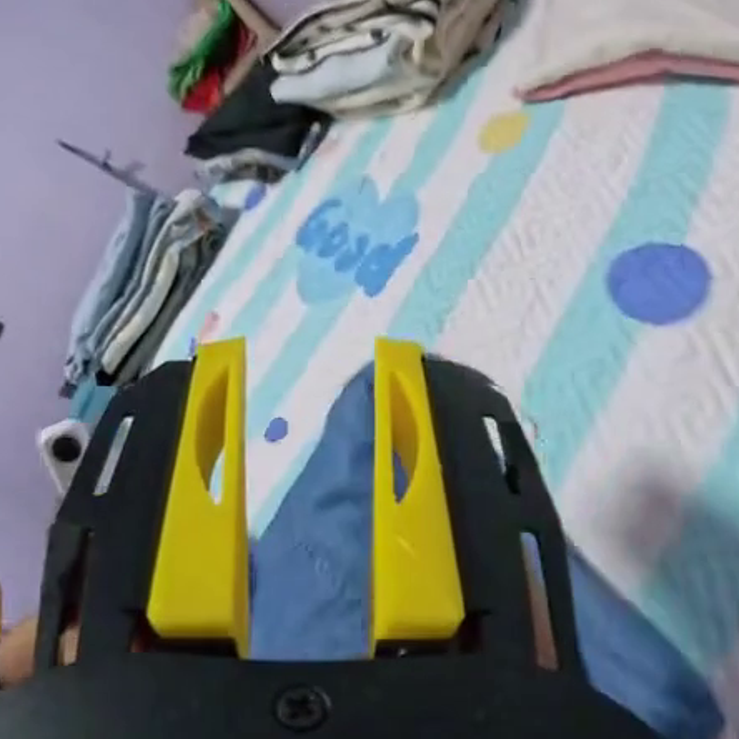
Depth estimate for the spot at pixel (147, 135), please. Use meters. 2.664
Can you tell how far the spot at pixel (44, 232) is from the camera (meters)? 2.538
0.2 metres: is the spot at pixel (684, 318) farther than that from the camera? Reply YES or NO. YES
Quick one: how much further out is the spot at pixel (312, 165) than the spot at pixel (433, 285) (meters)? 0.336
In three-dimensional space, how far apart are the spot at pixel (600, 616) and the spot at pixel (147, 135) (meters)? 3.354
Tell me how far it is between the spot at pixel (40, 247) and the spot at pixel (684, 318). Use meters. 3.372
